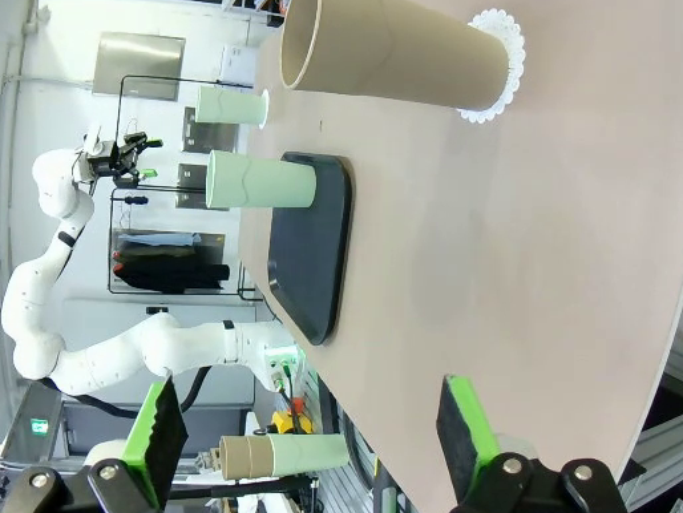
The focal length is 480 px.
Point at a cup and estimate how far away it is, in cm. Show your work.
Pixel: (239, 180)
Edges: (261, 158), (261, 206)
Apparent span = 206 - 158 = 48 px
True span: about 7.1 cm
Distance = focal length * true span / apparent span = 480 * 7.1 / 48 = 71.0 cm
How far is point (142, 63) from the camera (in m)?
4.007
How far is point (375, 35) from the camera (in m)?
0.281
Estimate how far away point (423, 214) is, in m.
0.443
